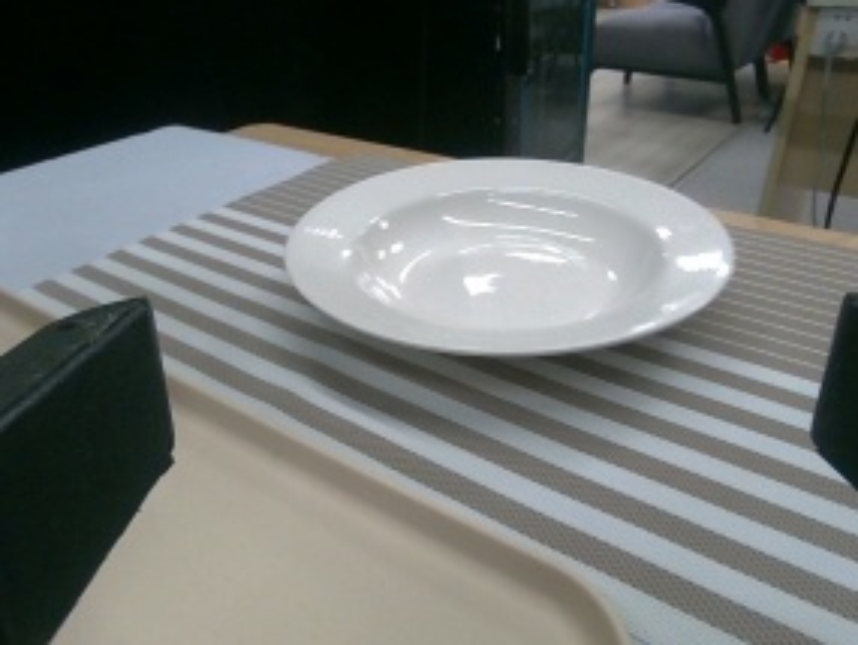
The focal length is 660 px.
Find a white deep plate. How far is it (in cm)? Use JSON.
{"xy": [504, 257], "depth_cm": 36.3}
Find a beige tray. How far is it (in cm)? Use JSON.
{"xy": [293, 580], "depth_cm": 19.6}
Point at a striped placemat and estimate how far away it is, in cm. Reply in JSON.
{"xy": [624, 453], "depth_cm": 24.2}
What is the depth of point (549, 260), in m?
0.357
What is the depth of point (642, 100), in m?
3.552
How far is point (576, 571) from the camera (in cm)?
18.2
